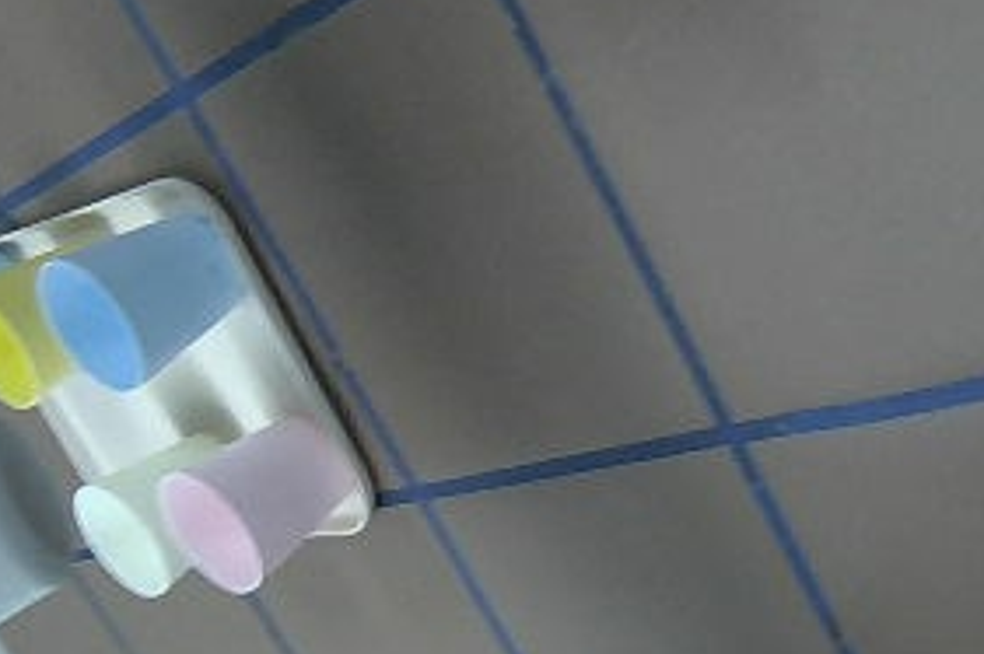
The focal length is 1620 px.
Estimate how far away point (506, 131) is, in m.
0.683
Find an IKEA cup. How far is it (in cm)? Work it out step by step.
Location: (239, 512)
Opposite edges: (187, 553), (318, 426)
Apparent size = √((318 − 187)² + (553 − 426)²) = 182 px
Real size ≈ 9.8 cm
Depth = focal length × real size ÷ apparent size = 1620 × 9.8 ÷ 182 = 87.2 cm
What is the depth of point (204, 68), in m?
0.790
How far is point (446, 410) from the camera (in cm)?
82.3
